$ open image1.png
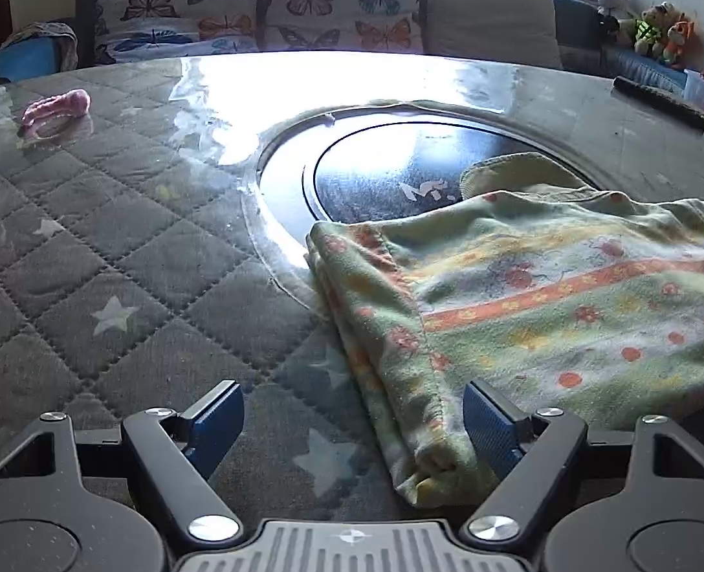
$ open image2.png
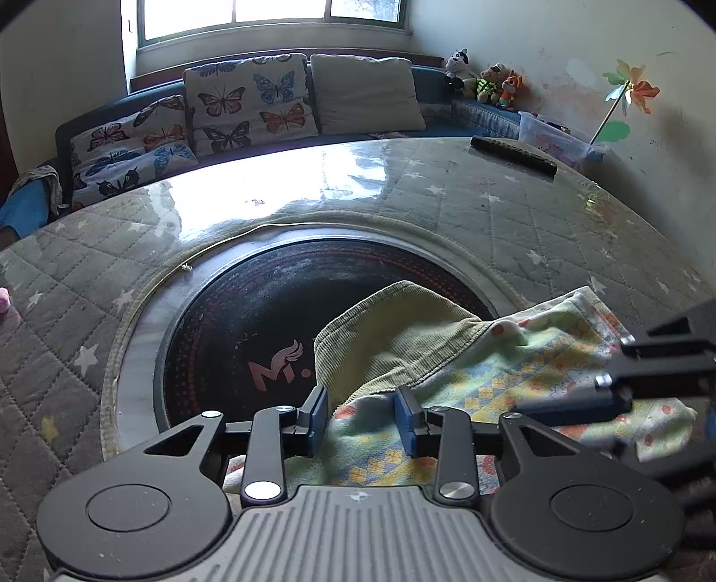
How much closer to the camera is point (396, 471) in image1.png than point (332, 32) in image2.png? 1.598 meters
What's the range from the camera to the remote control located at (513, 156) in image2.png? ~0.488 meters
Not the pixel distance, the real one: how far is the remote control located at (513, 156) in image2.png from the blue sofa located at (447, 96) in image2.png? ~1.647 meters
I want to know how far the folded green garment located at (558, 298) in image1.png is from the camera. ~0.202 meters
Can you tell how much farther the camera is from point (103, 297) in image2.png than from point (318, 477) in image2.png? ~0.086 meters
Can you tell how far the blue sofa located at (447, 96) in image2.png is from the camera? ~1.700 meters
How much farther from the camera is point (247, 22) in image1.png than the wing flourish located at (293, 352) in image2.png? 1.303 meters
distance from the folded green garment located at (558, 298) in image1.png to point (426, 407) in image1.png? ~0.088 meters
